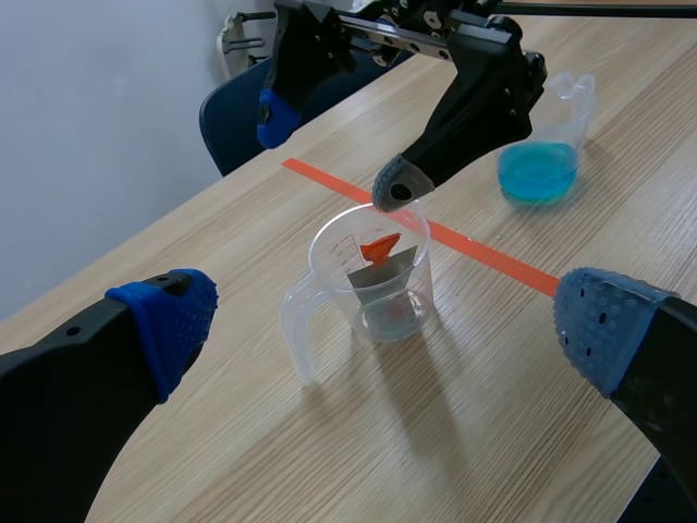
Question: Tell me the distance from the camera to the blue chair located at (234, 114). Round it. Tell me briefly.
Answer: About 71 centimeters.

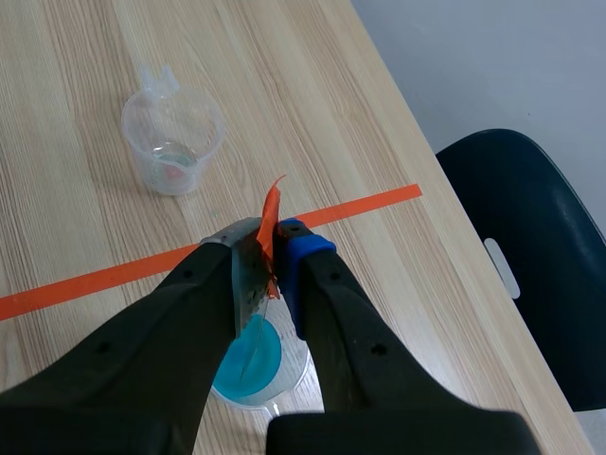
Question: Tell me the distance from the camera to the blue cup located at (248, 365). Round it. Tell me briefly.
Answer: About 37 centimeters.

